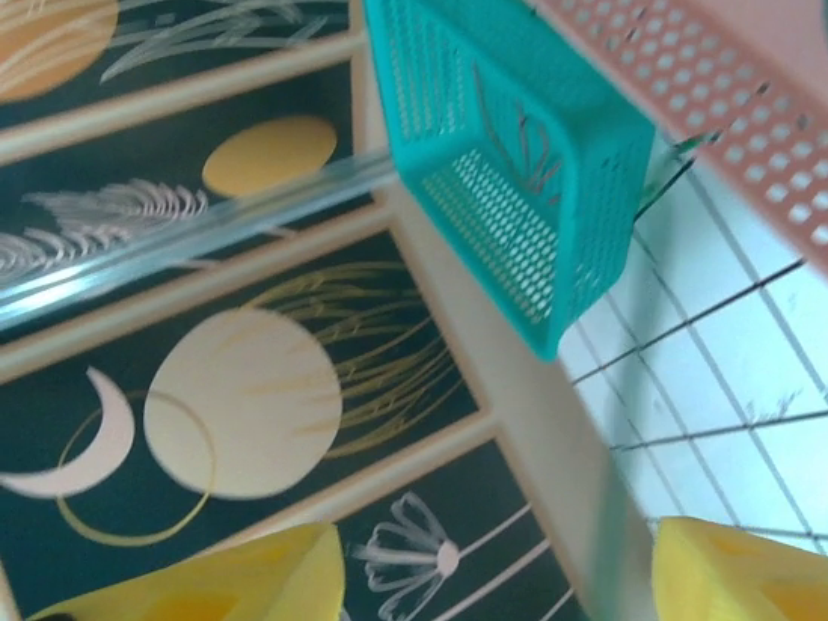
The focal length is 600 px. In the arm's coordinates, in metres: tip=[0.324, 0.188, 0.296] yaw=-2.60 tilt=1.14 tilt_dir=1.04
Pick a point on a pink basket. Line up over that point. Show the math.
Pink basket: at (715, 44)
Where the gripper would land: right of the image
Gap right in the image ≈ -0.211 m
Gap up in the image ≈ -0.076 m
Image right, in the arm's axes = (cos(yaw), sin(yaw)) = (cos(-2.60), sin(-2.60)) = (-0.857, -0.516)
Image up, in the arm's axes = (-sin(yaw), cos(yaw)) = (0.516, -0.857)
Move = gap right * image right + gap up * image up = -0.211 * (-0.857, -0.516) + (-0.076) * (0.516, -0.857) = (0.142, 0.174) m
Goal = tip + move = (0.324, 0.188) + (0.142, 0.174) = (0.466, 0.362) m
Length of the move = sqrt(0.142^2 + 0.174^2) = 0.225 m
Lined up before the move (within 0.02 m)? 0.225 >= 0.02, so no
